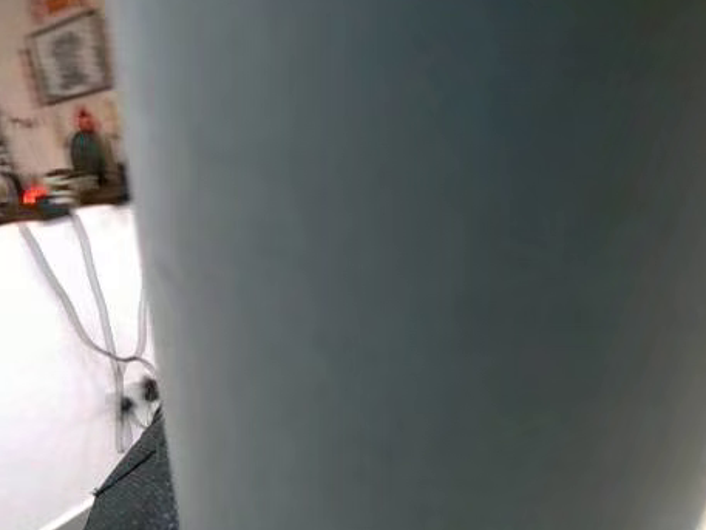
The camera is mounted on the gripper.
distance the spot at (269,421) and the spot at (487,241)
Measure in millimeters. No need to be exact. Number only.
23
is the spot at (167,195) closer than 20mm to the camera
no
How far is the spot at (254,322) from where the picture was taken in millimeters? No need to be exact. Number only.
50
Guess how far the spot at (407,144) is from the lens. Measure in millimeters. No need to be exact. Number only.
45
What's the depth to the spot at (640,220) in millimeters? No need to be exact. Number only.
47
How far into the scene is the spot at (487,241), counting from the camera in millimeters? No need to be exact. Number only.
47
